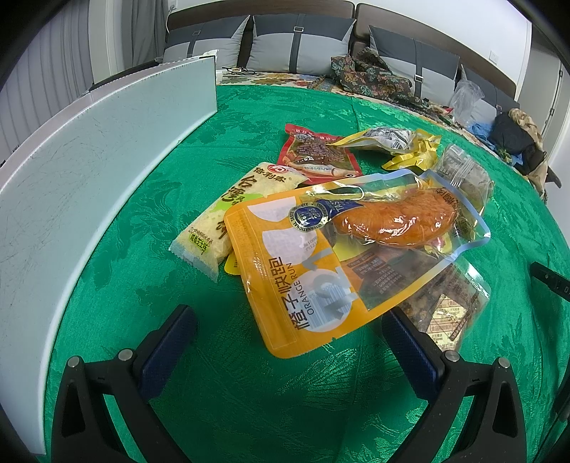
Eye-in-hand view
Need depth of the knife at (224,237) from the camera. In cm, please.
Knife not visible

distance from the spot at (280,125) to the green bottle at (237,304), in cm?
Not found

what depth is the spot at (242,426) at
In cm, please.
7.6 centimeters

